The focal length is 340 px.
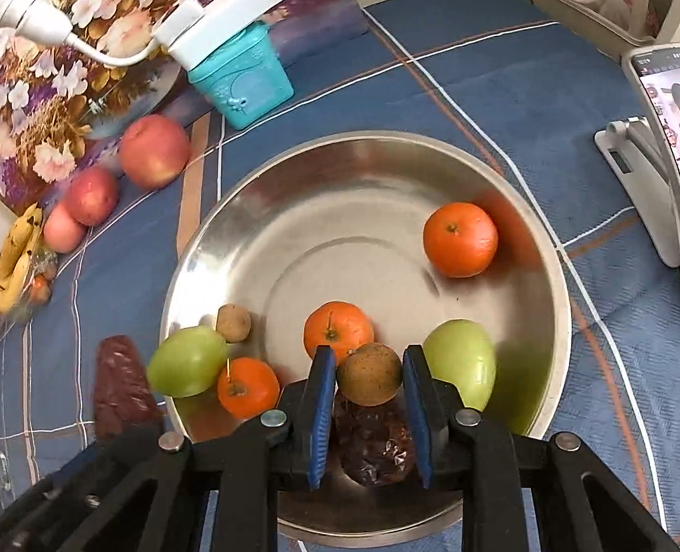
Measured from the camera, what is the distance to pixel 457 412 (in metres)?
0.078

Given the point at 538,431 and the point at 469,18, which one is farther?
the point at 469,18

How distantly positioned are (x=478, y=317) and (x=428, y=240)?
4.9 cm

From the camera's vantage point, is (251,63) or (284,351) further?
(251,63)

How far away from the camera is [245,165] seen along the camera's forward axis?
10.40 inches

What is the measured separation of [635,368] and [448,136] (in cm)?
19.2

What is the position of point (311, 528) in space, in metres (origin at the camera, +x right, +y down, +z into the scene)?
(-0.016, 0.120, 0.126)

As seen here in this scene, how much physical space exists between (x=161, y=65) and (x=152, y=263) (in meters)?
0.224

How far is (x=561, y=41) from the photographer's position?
0.213 metres

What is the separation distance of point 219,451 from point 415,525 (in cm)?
9.6

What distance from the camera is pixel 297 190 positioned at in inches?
8.69

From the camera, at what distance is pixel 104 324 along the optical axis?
273 mm

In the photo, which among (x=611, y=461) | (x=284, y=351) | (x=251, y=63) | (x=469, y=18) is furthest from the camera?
(x=469, y=18)

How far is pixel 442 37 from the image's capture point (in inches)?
10.22

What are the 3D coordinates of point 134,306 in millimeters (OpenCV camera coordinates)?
(-186, 28, 260)

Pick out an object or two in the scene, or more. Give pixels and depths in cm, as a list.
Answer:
- stand (647, 197): 14.1 cm
- steel dish (367, 157): 20.1 cm
- dark date (375, 446): 13.2 cm

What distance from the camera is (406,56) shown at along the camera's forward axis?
0.262 m

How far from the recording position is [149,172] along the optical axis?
0.280 meters
